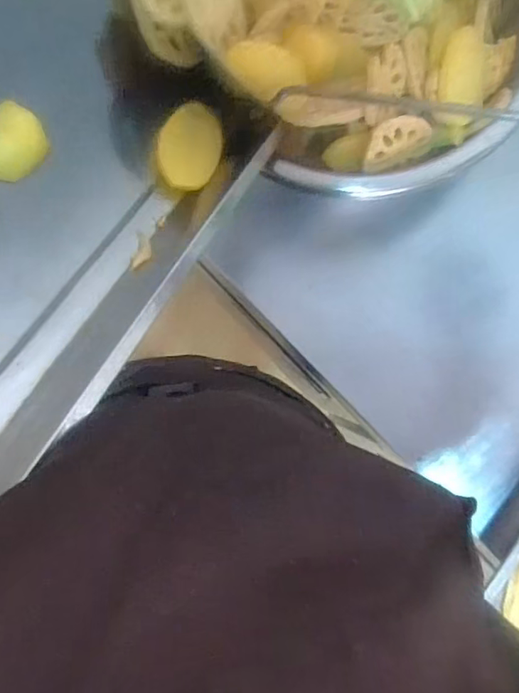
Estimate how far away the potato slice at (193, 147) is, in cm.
47.9
